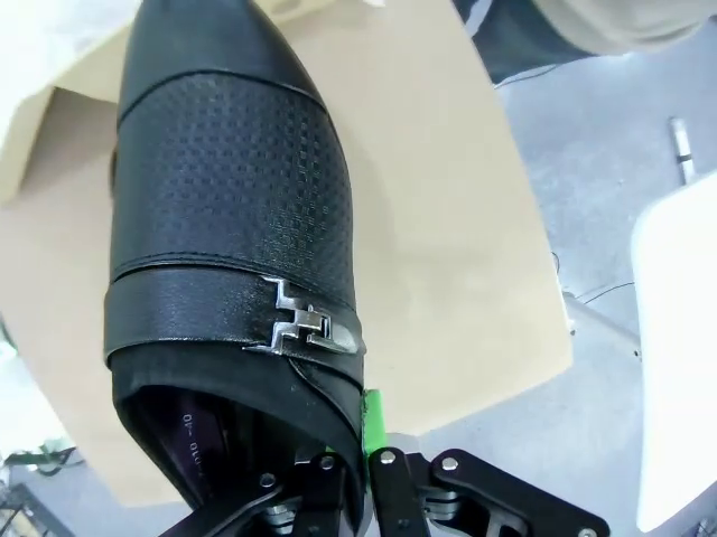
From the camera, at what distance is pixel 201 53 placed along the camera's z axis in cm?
10.9

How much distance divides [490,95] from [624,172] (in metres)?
1.236

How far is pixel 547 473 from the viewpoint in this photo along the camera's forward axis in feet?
4.801

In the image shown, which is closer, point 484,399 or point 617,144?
point 484,399

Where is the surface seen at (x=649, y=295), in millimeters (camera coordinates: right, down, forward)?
(321, 21, 369)

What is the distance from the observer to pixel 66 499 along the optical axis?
4.738 feet

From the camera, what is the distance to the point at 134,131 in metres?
0.108

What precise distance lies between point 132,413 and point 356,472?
64 millimetres

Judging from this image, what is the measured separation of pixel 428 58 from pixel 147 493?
580mm

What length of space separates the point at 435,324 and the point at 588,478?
172.5 cm

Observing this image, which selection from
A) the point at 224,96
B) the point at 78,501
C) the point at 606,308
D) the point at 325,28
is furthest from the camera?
the point at 78,501

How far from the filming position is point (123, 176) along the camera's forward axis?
0.108 meters

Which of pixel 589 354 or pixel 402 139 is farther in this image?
pixel 589 354

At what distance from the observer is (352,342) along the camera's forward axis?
11.8cm

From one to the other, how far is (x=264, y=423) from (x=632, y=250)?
1.360 ft

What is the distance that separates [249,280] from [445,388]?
1.069 ft

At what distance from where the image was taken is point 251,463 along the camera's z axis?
115 mm

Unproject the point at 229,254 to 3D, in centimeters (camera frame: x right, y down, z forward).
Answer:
(-3.3, -0.6, 9.9)

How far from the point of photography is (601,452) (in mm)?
1453

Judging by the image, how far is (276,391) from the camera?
0.304 feet

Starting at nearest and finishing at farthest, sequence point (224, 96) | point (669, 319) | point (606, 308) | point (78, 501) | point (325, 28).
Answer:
point (224, 96) < point (325, 28) < point (669, 319) < point (606, 308) < point (78, 501)

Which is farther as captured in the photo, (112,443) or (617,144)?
(617,144)

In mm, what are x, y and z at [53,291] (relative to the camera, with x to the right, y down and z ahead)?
(-331, 16, 354)
